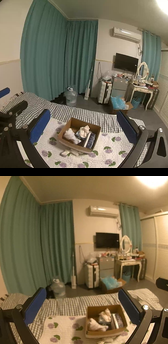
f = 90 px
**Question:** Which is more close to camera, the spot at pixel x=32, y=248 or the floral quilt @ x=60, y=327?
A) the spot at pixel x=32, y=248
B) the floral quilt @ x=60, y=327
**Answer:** B

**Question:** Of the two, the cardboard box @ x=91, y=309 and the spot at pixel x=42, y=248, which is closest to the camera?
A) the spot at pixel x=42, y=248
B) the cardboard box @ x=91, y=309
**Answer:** B

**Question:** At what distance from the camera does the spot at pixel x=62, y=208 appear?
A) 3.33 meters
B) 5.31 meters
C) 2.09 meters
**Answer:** C

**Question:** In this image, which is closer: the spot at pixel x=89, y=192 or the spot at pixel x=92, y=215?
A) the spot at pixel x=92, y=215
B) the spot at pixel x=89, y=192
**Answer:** B

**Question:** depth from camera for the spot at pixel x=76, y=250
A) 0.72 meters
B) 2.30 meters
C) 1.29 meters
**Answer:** B

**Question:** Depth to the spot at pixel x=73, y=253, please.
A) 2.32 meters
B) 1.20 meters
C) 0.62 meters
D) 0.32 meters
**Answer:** A

